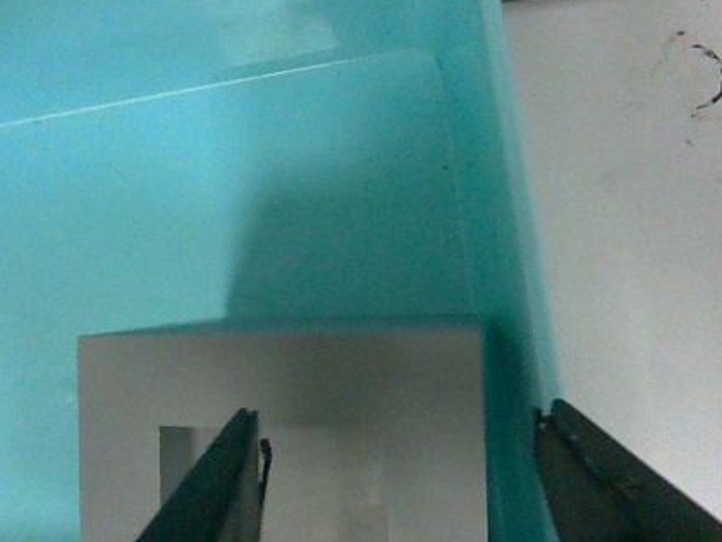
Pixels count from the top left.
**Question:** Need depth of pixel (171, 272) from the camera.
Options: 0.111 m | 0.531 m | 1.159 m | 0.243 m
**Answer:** 0.243 m

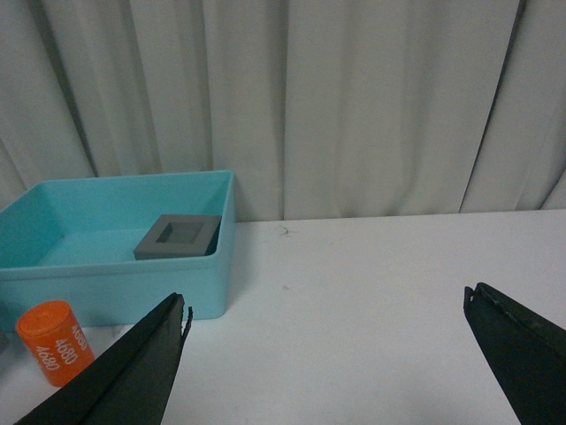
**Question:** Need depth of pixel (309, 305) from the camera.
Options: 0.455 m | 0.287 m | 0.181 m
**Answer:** 0.455 m

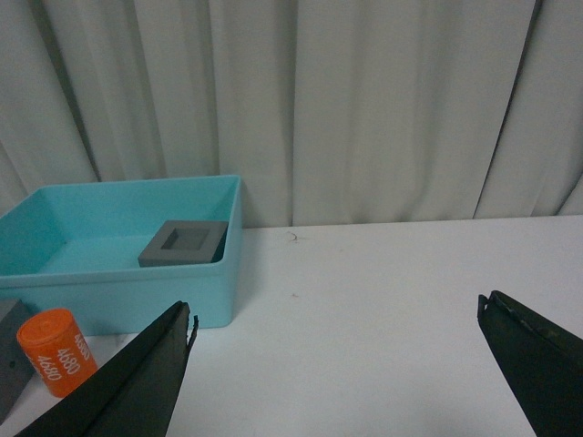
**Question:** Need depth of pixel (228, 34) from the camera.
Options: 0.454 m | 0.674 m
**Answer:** 0.454 m

